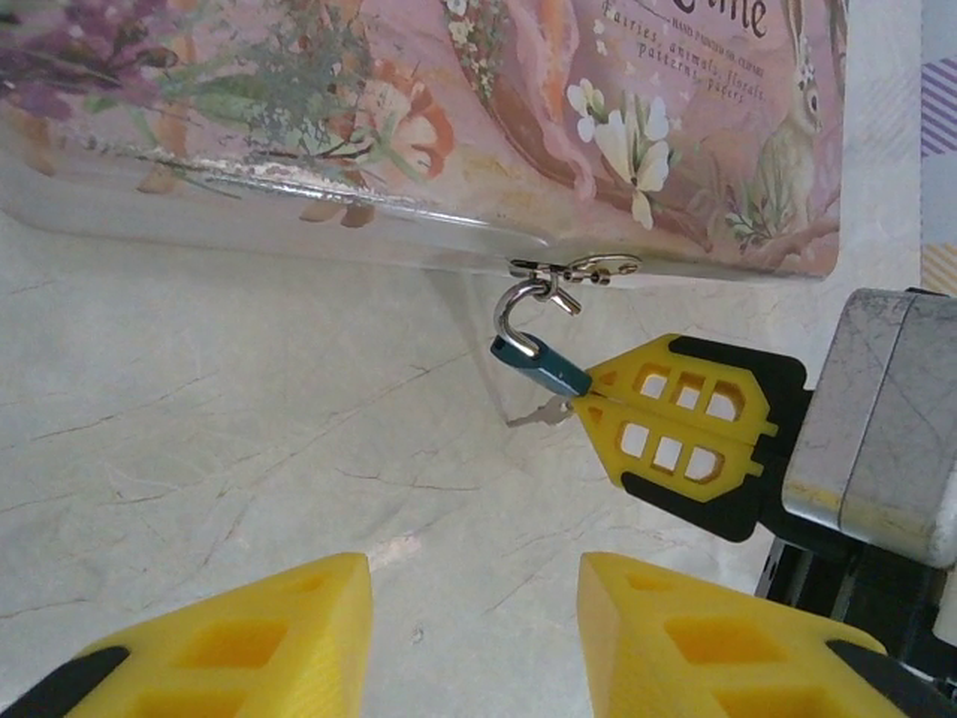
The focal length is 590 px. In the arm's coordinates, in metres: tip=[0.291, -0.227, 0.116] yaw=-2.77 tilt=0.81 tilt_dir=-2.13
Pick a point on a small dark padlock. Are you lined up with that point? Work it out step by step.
Small dark padlock: pixel (549, 370)
Spot straight below the gripper: (251, 481)
Error right in the picture ≈ 0.073 m
Error up in the picture ≈ 0.031 m
Picture right, in the arm's axes = (cos(yaw), sin(yaw)) = (cos(-2.77), sin(-2.77)) = (-0.932, -0.363)
Picture up, in the arm's axes = (-sin(yaw), cos(yaw)) = (0.363, -0.932)
Move = error right * picture right + error up * picture up = 0.073 * (-0.932, -0.363) + 0.031 * (0.363, -0.932) = (-0.057, -0.055) m
New position = tip + move = (0.291, -0.227) + (-0.057, -0.055) = (0.234, -0.282) m
Distance to move = sqrt((-0.057)^2 + (-0.055)^2) = 0.079 m
Lined up (within 0.02 m)? 0.079 >= 0.02, so no
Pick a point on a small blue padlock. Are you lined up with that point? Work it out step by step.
Small blue padlock: pixel (519, 350)
Spot straight below the gripper: (251, 481)
Error right in the picture ≈ 0.064 m
Error up in the picture ≈ 0.037 m
Picture right, in the arm's axes = (cos(yaw), sin(yaw)) = (cos(-2.77), sin(-2.77)) = (-0.932, -0.363)
Picture up, in the arm's axes = (-sin(yaw), cos(yaw)) = (0.363, -0.932)
Move = error right * picture right + error up * picture up = 0.064 * (-0.932, -0.363) + 0.037 * (0.363, -0.932) = (-0.046, -0.058) m
New position = tip + move = (0.291, -0.227) + (-0.046, -0.058) = (0.245, -0.285) m
Distance to move = sqrt((-0.046)^2 + (-0.058)^2) = 0.074 m
Lined up (within 0.02 m)? 0.074 >= 0.02, so no
